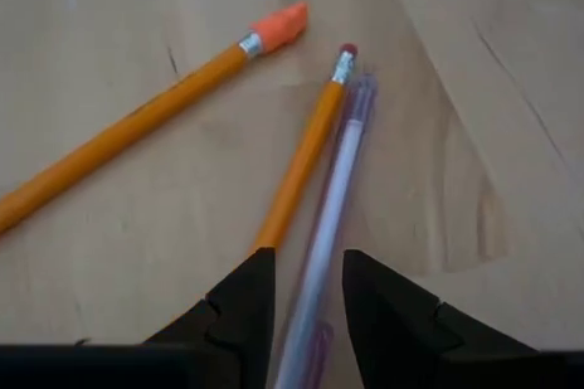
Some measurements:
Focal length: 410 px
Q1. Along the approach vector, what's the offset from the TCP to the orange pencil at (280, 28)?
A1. 7.0 cm

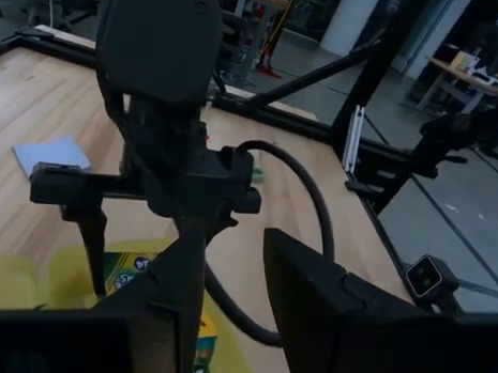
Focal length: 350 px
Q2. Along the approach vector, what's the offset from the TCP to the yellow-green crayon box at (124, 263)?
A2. 17.3 cm

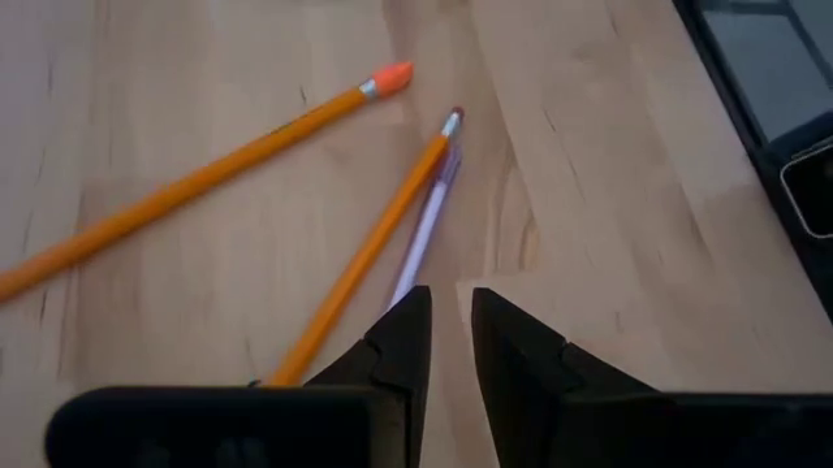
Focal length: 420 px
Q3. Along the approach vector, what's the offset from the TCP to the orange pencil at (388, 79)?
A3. 11.7 cm

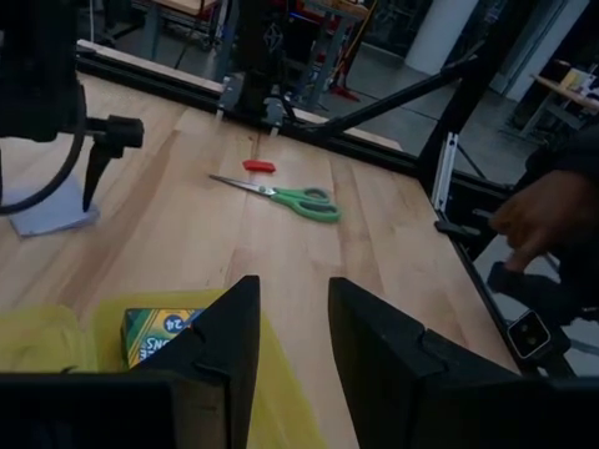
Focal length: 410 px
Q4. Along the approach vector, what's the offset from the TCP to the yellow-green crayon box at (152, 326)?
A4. 15.8 cm

